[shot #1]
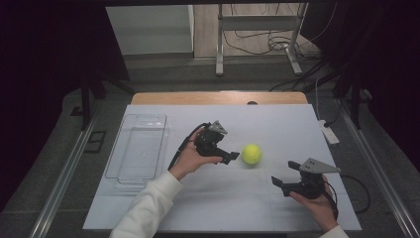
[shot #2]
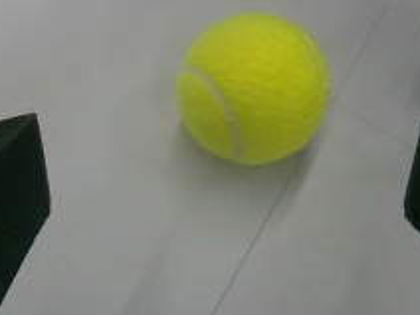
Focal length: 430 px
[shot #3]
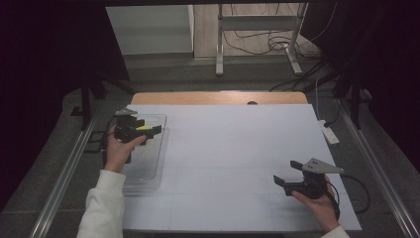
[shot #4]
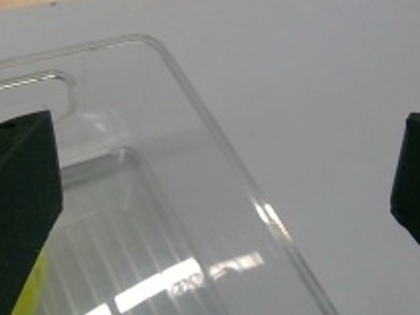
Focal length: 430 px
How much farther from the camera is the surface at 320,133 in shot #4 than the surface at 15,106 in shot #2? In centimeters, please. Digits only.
6.0
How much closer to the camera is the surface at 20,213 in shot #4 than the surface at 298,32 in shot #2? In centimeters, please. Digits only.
9.7
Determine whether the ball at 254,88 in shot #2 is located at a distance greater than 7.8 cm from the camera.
Yes
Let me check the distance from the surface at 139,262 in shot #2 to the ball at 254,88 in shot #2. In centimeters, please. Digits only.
8.8
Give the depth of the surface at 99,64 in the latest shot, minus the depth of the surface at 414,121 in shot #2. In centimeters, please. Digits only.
-6.6
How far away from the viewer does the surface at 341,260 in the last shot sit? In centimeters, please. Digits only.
22.3
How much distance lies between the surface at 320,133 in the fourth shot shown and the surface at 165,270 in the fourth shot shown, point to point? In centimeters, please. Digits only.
13.4
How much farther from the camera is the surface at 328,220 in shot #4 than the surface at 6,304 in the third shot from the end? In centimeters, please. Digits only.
6.7
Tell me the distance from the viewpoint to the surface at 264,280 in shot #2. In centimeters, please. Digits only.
18.9
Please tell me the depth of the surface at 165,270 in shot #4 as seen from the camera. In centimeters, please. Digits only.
19.4
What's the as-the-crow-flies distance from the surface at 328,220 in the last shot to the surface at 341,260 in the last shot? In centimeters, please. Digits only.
2.3
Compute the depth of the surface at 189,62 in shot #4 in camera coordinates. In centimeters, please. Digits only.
27.7
